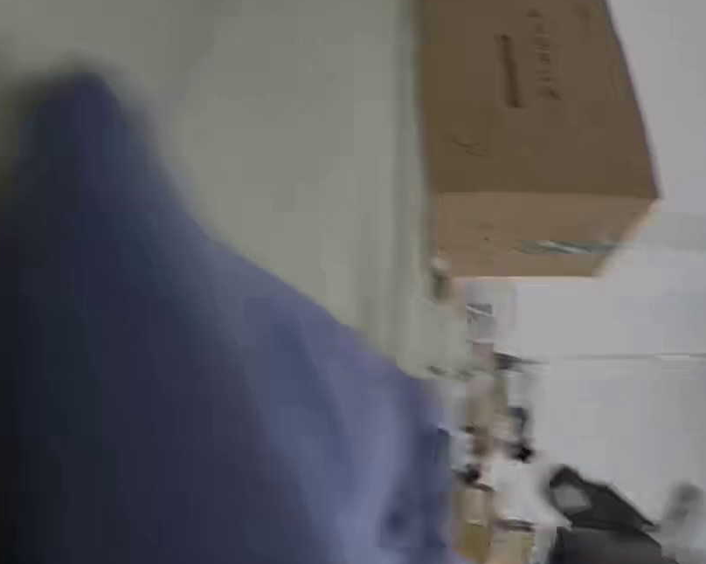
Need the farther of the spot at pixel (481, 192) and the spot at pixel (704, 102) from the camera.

The spot at pixel (704, 102)

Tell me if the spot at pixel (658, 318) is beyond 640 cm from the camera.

No

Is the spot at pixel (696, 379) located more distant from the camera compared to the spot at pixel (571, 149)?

Yes

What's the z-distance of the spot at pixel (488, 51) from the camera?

Approx. 106.2 cm

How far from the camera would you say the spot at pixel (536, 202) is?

Approx. 93.8 cm

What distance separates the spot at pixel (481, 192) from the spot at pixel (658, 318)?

Approx. 264.2 cm

